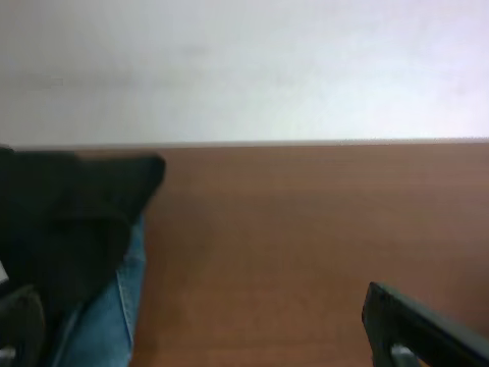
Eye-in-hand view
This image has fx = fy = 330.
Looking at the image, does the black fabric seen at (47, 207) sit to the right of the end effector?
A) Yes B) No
B
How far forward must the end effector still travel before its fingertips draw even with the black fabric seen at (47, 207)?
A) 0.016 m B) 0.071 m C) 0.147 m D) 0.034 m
C
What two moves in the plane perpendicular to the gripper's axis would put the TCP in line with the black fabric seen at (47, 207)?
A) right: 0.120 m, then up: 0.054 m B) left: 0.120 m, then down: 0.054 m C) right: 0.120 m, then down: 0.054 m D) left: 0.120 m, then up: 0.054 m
B
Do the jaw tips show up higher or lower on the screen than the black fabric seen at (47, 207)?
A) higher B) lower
B
